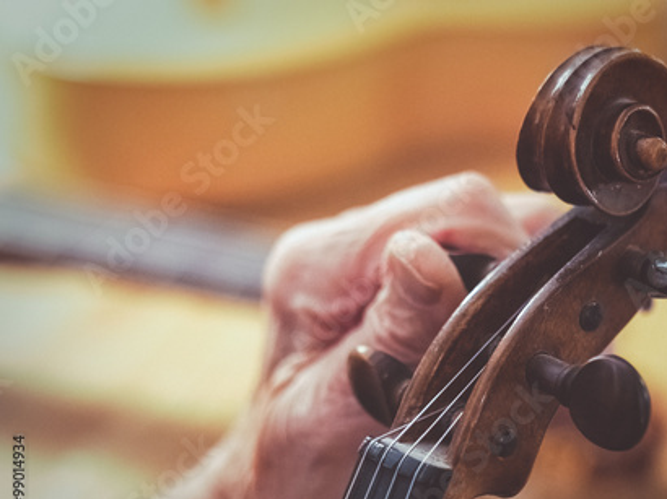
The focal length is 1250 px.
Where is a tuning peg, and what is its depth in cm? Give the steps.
Position in the image: (597, 397)
Opposite edges: (532, 358), (646, 428)
Apparent span = √((646 - 532)² + (428 - 358)²) = 134 px
True span ≈ 2.9 cm
Distance from the camera = focal length · true span / apparent span = 1250 · 2.9 / 134 = 27.1 cm
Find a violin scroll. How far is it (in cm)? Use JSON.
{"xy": [607, 130], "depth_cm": 29.1}
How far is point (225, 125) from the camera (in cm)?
41.9
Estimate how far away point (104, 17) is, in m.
0.412
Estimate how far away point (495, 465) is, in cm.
29.6
